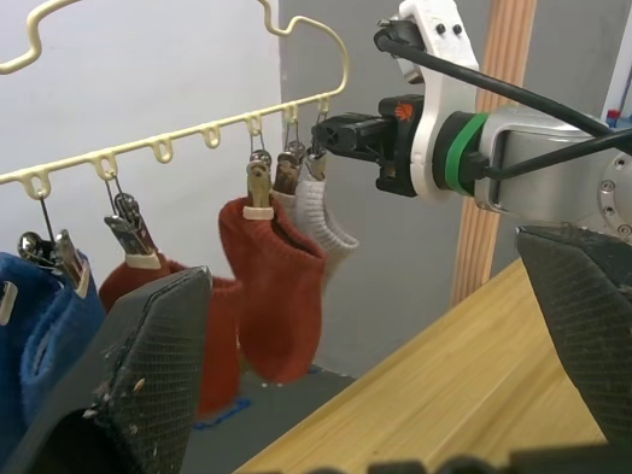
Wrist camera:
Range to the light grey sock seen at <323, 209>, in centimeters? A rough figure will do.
37
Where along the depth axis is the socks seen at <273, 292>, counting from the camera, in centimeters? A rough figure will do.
39
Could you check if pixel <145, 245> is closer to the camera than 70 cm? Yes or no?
Yes.
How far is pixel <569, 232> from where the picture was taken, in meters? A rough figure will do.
0.09
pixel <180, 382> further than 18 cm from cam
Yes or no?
No.
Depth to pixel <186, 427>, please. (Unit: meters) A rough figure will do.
0.09
